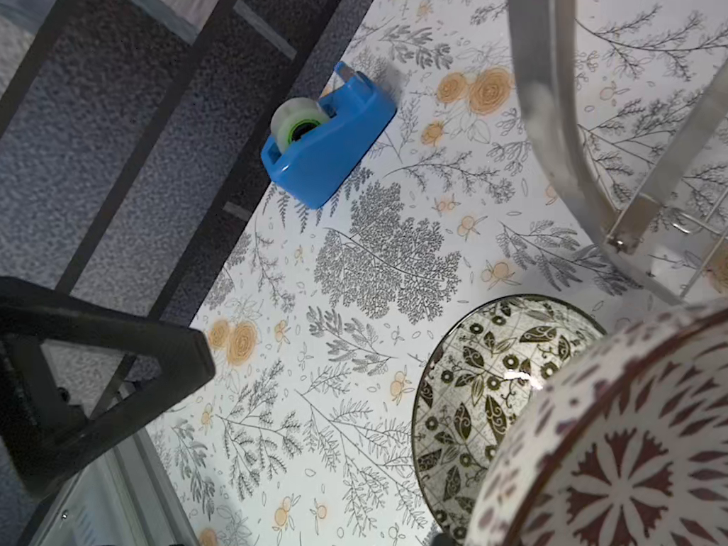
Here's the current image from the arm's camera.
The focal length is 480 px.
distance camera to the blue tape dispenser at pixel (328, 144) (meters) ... 0.425
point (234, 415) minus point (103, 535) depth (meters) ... -0.082
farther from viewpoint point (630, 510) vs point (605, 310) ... point (605, 310)
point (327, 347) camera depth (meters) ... 0.398
